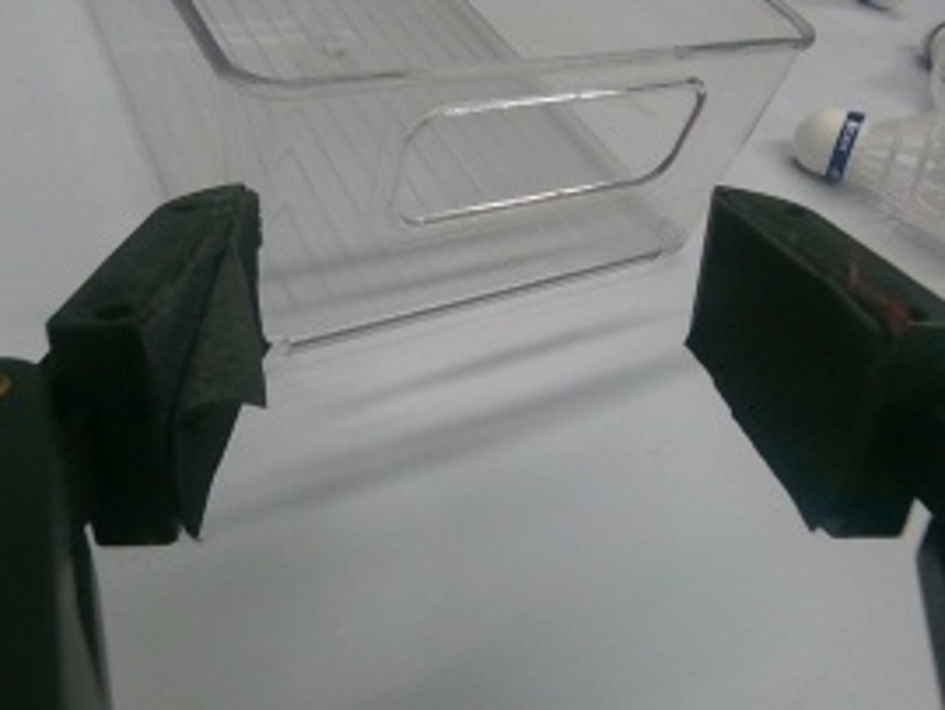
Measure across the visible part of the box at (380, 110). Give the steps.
Real size ≈ 18.8 cm
Edge pixels: (131, 110), (761, 110)
Size in pixels = 761 - 131 = 630 px
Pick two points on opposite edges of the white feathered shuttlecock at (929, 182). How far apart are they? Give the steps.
Real size ≈ 4.6 cm
Edge pixels: (926, 115), (933, 241)
Size in pixels = sqrt((933 - 926)^2 + (241 - 115)^2) = 126 px
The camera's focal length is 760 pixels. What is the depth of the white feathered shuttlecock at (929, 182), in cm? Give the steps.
Distance from the camera = focal length * real size / size in pixels = 760 * 4.6 / 126 = 27.7 cm
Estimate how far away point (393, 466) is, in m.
0.171
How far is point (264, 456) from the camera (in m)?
0.165
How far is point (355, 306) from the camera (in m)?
0.199
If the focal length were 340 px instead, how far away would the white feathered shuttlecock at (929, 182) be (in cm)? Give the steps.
Distance from the camera = focal length * real size / size in pixels = 340 * 4.6 / 126 = 12.4 cm
